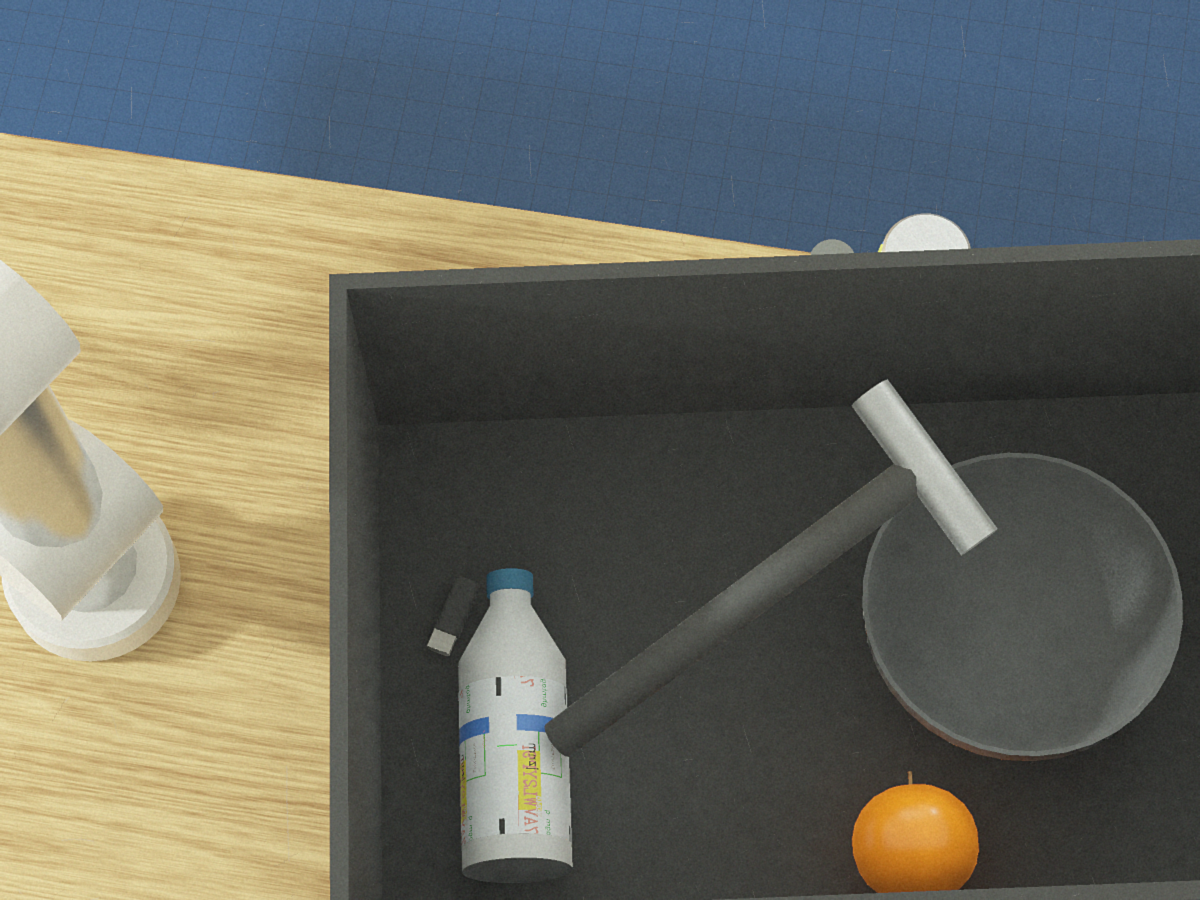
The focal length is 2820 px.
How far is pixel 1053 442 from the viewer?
6.177 feet

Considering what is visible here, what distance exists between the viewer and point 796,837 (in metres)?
1.786

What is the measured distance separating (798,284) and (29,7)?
1252 mm

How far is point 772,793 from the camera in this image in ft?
5.896

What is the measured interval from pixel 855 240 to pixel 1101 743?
0.896 m

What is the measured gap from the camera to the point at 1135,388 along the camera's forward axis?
1884mm

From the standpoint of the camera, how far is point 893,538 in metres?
1.794

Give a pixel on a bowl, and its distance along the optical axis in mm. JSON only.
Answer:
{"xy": [1025, 611], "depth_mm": 1835}

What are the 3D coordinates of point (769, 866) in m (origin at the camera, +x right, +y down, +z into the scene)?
(0.107, 0.263, 1.780)

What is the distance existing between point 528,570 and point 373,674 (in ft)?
0.453

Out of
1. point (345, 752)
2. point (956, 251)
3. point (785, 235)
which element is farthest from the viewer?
point (785, 235)

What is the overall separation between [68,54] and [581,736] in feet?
3.999

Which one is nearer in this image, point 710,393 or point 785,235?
point 710,393

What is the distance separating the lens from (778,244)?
261.2 centimetres

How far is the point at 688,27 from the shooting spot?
2698mm

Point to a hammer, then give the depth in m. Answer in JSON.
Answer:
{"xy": [792, 565], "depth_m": 1.688}

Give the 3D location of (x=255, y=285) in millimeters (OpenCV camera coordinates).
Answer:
(-237, -113, 1938)

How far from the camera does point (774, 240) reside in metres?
2.613

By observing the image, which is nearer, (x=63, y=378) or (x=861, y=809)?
(x=861, y=809)
